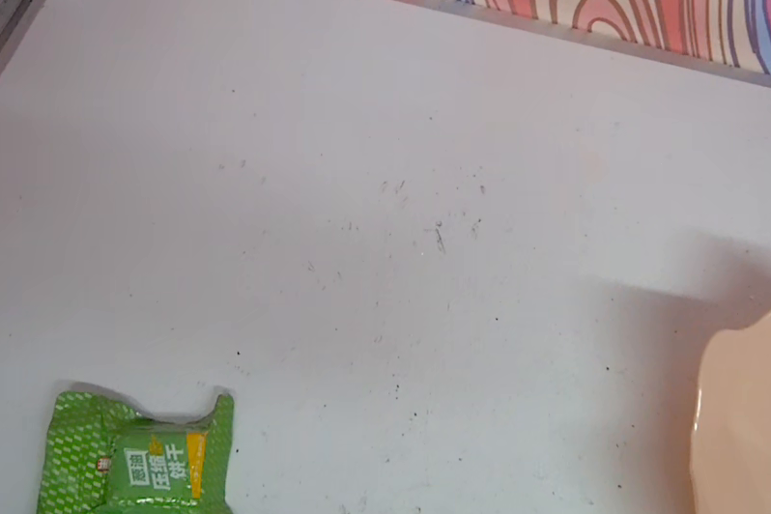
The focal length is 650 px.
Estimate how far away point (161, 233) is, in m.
0.398
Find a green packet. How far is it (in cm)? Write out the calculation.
Position in the image: (132, 469)
Opposite edges: (42, 470), (226, 470)
Size in pixels = 226 − 42 = 184 px
Physical size ≈ 8.5 cm
Distance from the camera = focal length × physical size ÷ size in pixels = 650 × 8.5 ÷ 184 = 30.0 cm
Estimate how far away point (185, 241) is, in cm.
39.8
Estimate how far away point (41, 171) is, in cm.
40.5
